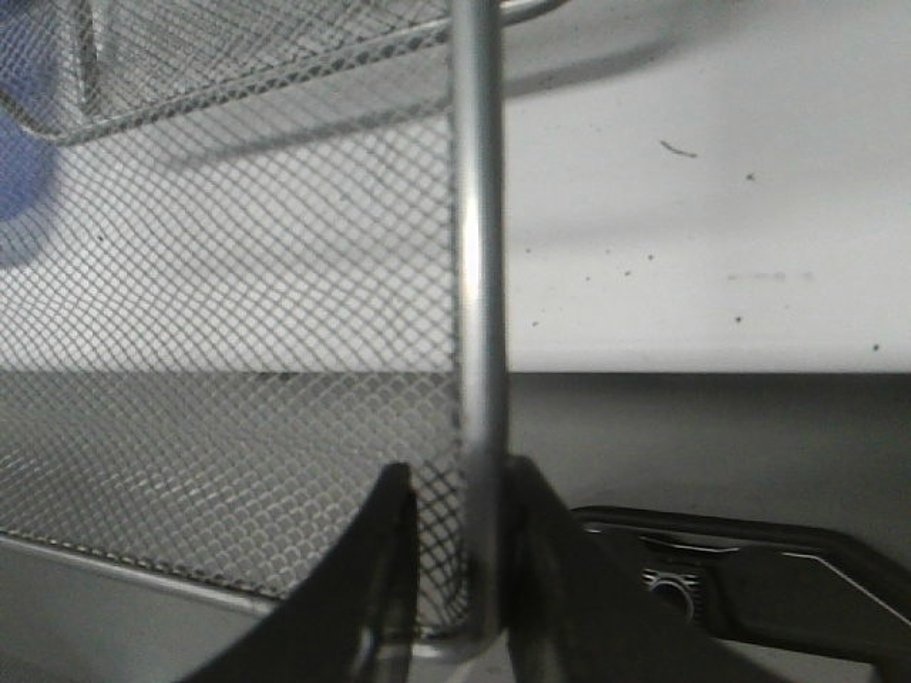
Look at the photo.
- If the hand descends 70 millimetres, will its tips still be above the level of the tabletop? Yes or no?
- Yes
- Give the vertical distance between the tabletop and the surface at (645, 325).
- 0 millimetres
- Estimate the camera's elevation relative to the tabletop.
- 200 millimetres
